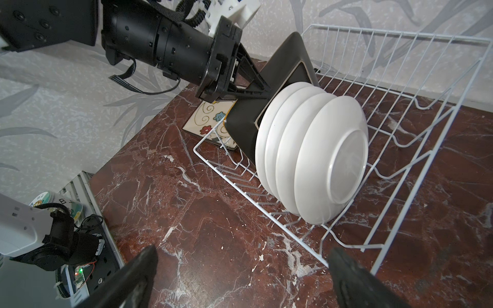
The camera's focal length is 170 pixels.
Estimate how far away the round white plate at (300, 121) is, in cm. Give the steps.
Real size ≈ 15.5 cm
Opposite edges: (282, 202), (315, 95)
Size in pixels = √((315 − 282)² + (202 − 95)²) = 112 px
Depth = focal length × real size / size in pixels = 170 × 15.5 / 112 = 23.5 cm
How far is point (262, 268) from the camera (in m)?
0.325
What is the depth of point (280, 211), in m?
0.366
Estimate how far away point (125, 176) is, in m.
0.551
